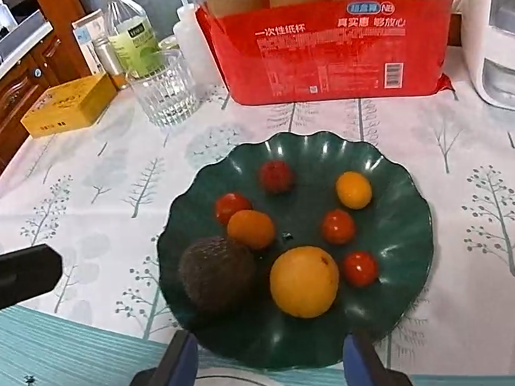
**Question:** Which side of the large orange fruit @ <304, 282> needs a block so the avocado can't slide sideways into it, left or right, from the camera's view?
**Answer:** left

**Question:** Which edge of the image, right or left, should be trimmed inward to remove the avocado while keeping the large orange fruit @ <304, 282>?
**Answer:** left

